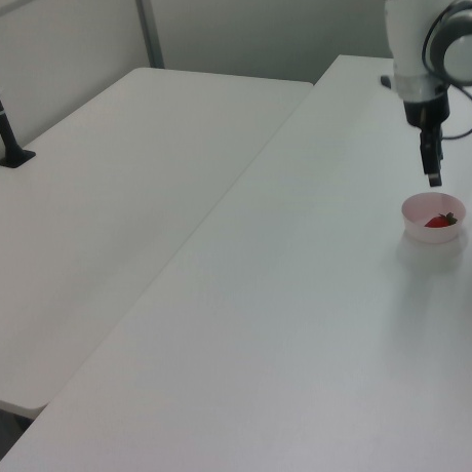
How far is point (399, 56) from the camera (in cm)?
99.1
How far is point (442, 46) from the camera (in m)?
0.875
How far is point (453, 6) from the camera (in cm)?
92.5
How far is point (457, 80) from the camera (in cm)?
89.5
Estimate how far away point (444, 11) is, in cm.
94.4
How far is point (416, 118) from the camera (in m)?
1.054
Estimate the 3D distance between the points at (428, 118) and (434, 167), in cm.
8.6
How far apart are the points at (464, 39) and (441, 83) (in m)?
0.156
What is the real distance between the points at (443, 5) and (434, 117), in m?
0.184
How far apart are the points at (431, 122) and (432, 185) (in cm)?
11.9
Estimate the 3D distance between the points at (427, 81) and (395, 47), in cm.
7.4
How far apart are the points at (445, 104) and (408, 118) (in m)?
0.065
